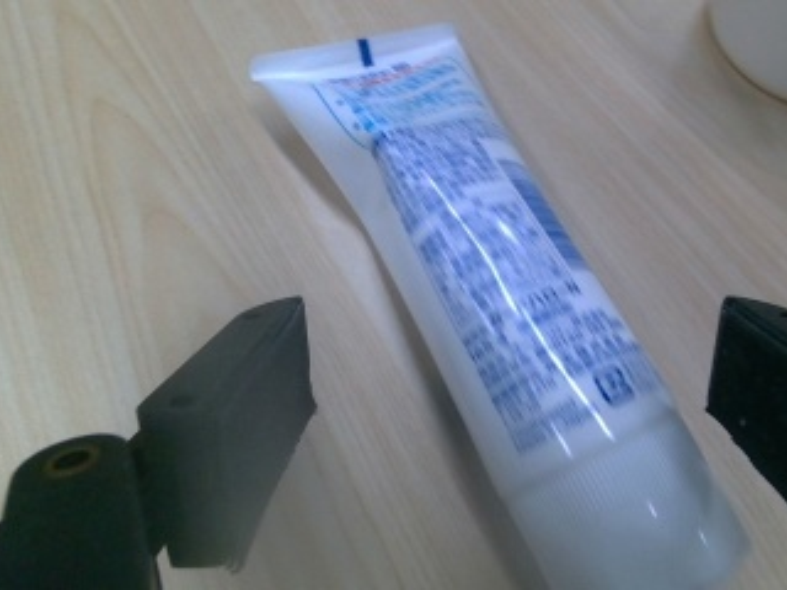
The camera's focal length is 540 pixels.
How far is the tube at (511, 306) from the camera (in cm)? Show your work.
Physical size ≈ 3.6 cm
Opposite edges: (431, 352), (585, 264)
Size in the image = √((585 - 431)² + (352 - 264)²) = 177 px
Distance = focal length · physical size / size in the image = 540 · 3.6 / 177 = 11.0 cm
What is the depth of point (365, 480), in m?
0.124
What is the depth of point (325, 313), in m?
0.138
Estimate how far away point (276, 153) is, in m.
0.155
